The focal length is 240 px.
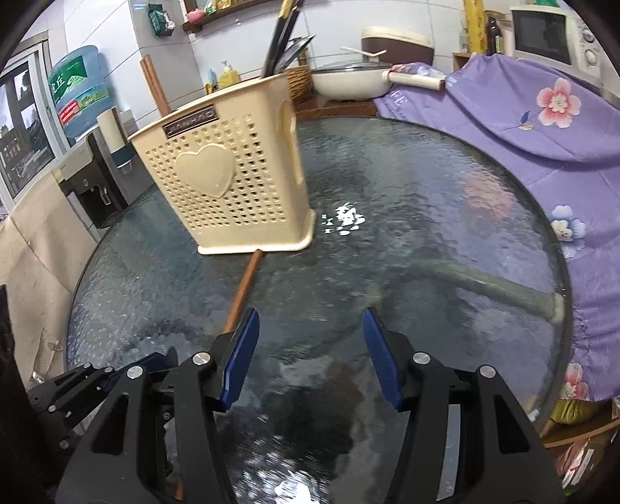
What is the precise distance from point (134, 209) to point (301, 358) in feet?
1.617

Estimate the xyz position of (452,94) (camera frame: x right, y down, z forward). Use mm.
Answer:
(405, -445, 480)

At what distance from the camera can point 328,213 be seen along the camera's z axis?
0.266 m

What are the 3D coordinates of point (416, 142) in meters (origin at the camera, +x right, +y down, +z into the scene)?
(0.194, -0.196, 0.371)

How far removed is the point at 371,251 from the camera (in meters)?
0.214

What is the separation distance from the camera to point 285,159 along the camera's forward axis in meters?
0.170

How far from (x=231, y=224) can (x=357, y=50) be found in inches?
30.90

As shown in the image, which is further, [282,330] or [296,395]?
[282,330]

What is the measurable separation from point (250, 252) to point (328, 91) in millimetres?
667

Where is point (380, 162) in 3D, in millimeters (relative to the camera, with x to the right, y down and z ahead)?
(107, -132, 333)

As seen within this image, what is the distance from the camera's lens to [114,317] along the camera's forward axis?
0.698 feet

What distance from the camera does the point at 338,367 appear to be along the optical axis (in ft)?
0.483

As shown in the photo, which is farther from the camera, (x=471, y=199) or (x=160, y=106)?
(x=471, y=199)

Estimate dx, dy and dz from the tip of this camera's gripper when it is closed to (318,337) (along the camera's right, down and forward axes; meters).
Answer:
(0.005, 0.027, 0.037)

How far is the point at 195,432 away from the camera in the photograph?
0.043 m

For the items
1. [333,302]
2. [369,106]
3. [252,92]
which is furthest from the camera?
[369,106]

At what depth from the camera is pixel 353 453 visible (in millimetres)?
103

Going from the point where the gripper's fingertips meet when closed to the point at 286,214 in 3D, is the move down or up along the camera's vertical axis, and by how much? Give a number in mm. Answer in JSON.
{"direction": "up", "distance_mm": 67}

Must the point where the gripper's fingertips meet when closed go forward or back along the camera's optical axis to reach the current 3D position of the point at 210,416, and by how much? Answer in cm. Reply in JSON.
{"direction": "back", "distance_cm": 7.5}

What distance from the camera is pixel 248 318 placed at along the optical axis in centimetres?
10.7

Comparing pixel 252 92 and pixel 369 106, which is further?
pixel 369 106

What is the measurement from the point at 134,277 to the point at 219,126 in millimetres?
241

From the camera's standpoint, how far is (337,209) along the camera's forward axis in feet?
0.879

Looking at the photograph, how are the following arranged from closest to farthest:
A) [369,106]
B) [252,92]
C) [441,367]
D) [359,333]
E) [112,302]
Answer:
[441,367] < [252,92] < [359,333] < [112,302] < [369,106]

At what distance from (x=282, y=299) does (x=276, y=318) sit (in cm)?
1.8

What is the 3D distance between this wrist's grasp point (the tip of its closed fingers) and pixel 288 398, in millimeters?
65

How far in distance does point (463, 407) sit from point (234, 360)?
3.43 inches
